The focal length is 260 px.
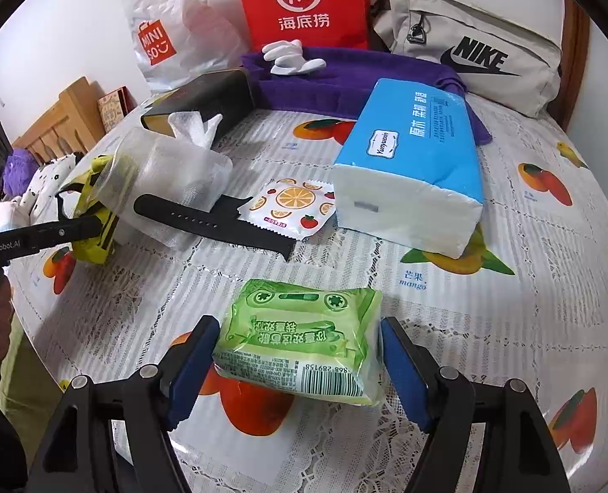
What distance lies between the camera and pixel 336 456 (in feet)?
0.32

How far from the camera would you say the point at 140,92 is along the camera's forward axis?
0.63 m

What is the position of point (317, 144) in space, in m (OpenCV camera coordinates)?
(0.013, -0.099, 0.239)

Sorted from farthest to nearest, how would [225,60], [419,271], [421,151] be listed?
1. [225,60]
2. [419,271]
3. [421,151]

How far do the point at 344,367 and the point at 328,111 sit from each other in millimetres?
269

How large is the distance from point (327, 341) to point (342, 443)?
0.202 feet

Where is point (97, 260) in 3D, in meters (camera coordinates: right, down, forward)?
(-0.171, 0.010, 0.166)

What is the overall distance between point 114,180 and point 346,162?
178 millimetres

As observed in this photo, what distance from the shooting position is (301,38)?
1.220 ft

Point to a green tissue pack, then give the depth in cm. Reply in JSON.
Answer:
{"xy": [302, 336], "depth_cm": 9.8}

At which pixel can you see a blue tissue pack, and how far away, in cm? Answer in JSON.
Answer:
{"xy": [416, 151], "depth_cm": 13.0}

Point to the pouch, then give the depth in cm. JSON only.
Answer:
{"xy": [94, 250], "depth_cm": 16.2}

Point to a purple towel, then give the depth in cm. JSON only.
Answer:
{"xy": [336, 80], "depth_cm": 33.1}

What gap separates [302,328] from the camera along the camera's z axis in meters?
0.10

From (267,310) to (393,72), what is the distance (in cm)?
42.3

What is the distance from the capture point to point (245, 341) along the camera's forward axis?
100 mm

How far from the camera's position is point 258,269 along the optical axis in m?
0.16

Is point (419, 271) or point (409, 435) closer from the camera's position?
point (409, 435)

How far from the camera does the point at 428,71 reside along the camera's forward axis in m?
0.31

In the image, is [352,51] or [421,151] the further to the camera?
[352,51]

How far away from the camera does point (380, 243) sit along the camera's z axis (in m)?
0.17
